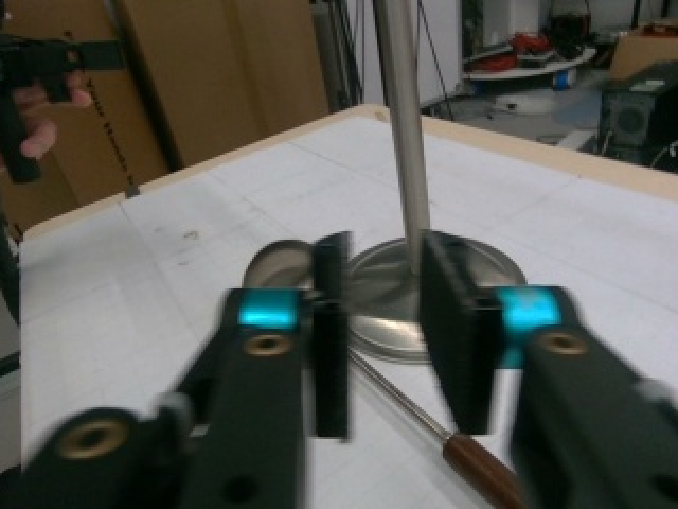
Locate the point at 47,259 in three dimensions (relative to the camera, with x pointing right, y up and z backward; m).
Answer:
(-0.321, -0.006, -0.504)

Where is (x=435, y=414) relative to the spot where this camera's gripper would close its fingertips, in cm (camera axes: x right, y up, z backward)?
(4.5, -8.2, -14.2)

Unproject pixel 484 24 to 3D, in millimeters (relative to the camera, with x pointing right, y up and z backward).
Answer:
(987, 1565, -3115)

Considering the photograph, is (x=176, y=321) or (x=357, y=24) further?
(x=357, y=24)

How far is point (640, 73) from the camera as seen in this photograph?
5.370 feet

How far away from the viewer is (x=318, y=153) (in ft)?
2.060

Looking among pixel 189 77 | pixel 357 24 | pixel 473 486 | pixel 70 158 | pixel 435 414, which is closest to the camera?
pixel 473 486

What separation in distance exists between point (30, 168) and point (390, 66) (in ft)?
1.061

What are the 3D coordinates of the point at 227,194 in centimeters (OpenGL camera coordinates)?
(-13.8, 7.5, -57.0)

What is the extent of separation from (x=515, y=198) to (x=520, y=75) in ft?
8.856

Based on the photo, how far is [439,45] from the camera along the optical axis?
102.05 inches

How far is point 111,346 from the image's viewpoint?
0.356 metres

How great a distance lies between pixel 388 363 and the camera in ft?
0.951

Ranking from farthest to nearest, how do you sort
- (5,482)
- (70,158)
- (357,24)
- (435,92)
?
(435,92), (357,24), (70,158), (5,482)

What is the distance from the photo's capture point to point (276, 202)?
522 millimetres

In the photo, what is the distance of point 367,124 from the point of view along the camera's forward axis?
2.297ft

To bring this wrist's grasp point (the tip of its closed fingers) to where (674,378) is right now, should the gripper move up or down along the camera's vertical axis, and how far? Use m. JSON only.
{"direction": "down", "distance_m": 0.060}

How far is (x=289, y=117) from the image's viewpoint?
2.037 meters

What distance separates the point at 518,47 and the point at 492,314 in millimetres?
3333

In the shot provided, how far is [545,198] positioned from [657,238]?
0.102 m

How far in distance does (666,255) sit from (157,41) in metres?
1.734

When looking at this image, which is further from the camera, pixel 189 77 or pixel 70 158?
pixel 189 77

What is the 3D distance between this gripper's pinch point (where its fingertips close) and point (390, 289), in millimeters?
234

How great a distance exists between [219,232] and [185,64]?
4.799 feet

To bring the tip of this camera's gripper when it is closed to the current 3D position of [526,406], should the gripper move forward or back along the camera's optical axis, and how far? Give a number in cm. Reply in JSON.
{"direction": "back", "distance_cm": 4.9}

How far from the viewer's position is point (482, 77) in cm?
285.0

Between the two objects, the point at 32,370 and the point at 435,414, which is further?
the point at 32,370
